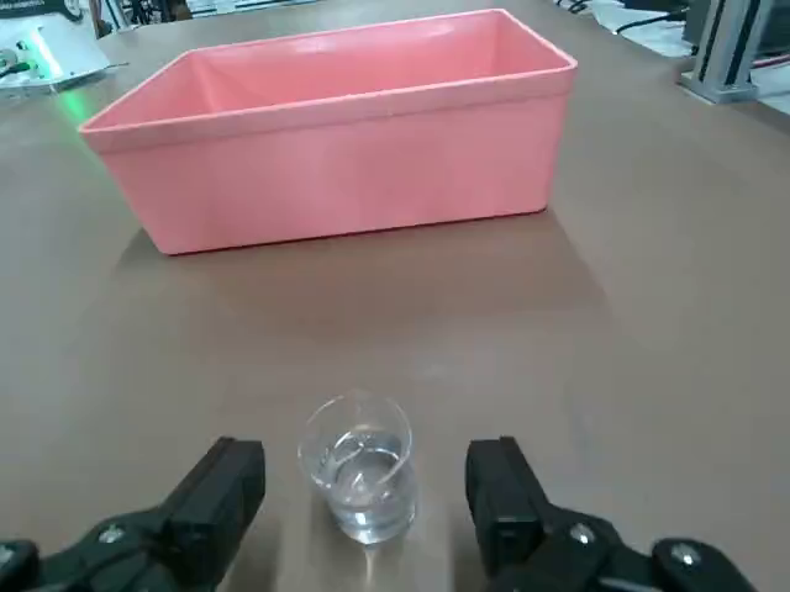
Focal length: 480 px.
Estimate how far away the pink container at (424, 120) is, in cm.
30.9
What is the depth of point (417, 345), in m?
0.264
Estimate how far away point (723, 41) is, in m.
0.481
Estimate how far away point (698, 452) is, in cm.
19.7
